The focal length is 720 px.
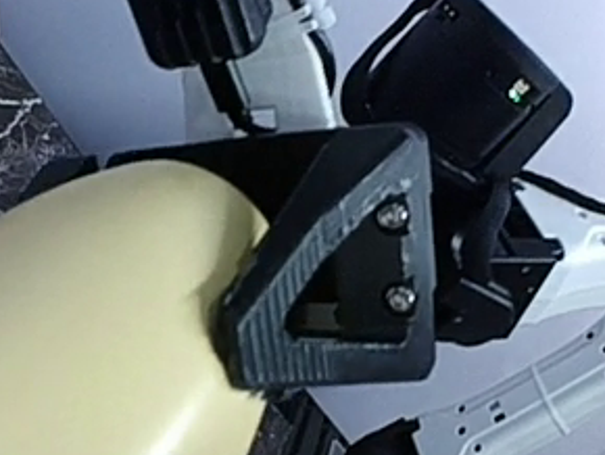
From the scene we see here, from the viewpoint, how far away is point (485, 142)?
25.7cm

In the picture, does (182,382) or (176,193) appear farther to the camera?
(176,193)

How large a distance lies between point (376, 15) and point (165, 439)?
0.611 meters

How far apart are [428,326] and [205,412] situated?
80 millimetres

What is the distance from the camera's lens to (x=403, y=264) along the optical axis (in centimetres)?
17.2

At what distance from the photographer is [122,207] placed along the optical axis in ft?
0.448

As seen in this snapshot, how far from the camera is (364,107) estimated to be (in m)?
0.268

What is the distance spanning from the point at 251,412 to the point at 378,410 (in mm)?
672

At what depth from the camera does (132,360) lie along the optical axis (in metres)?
0.109

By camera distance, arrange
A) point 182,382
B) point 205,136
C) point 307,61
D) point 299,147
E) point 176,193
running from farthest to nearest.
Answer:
point 205,136, point 307,61, point 299,147, point 176,193, point 182,382

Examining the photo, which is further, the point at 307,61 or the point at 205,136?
the point at 205,136

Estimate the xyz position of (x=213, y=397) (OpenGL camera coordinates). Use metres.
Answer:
(-0.015, -0.029, -0.120)

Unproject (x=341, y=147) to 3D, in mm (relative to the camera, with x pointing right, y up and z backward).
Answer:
(9, 19, -171)

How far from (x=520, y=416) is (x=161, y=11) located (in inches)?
16.10

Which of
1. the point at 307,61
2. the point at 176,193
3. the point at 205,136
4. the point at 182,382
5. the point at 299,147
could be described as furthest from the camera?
the point at 205,136

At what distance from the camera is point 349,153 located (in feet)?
0.552

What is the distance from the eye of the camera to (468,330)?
30.9 centimetres

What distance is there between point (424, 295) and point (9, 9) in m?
0.698

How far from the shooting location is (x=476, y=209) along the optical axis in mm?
290

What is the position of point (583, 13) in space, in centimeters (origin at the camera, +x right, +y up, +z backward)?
(27.0, 20.2, -63.0)

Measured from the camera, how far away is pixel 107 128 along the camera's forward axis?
73.7 centimetres

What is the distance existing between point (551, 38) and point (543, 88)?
0.444 meters

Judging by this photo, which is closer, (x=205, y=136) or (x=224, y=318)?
(x=224, y=318)
